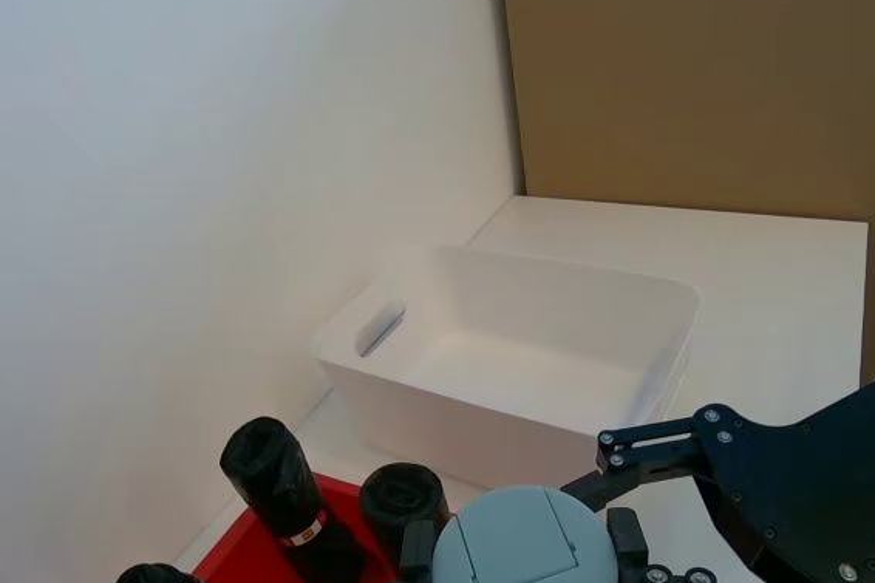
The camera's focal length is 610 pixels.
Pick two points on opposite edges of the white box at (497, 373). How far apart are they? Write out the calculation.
True span ≈ 21.8 cm
Edges: (480, 483), (517, 257)
Apparent span = √((517 - 480)² + (483 - 257)²) = 229 px
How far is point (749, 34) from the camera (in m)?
0.726
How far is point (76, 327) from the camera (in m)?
0.407
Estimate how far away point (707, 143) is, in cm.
82.1
